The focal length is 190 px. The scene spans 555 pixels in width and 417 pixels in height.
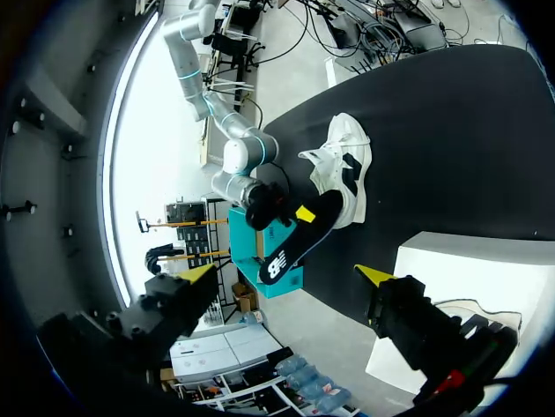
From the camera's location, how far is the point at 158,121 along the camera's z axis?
2.524 meters

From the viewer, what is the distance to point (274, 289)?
0.603 m

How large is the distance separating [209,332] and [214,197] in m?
2.552

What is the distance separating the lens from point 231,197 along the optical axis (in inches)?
21.30

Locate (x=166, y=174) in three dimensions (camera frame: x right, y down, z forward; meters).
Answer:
(-1.904, -0.567, 2.739)

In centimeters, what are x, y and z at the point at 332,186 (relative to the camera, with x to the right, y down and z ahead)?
(12.5, -5.0, 40.6)

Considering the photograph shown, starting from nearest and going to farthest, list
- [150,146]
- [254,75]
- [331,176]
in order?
[331,176]
[150,146]
[254,75]

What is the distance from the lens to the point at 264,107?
246.3 cm

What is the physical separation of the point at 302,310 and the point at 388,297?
229.6 cm

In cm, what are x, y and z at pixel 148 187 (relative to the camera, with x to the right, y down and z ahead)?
(-219.2, -33.1, 257.4)

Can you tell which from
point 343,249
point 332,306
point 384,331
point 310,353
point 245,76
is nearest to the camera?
point 384,331

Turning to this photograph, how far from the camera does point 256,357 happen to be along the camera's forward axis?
2.254m

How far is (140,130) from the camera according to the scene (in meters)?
2.364

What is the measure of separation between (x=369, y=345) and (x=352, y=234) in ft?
4.797

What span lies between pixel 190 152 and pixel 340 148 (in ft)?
10.414

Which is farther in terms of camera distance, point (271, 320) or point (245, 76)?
point (245, 76)

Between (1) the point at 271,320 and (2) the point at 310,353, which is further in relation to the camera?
(1) the point at 271,320

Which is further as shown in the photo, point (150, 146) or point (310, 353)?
point (150, 146)

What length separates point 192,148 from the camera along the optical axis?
2.951 metres

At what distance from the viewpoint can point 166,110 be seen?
2.568 metres

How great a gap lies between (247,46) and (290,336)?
548.6 centimetres

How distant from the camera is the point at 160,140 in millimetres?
2607

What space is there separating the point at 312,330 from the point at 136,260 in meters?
3.062
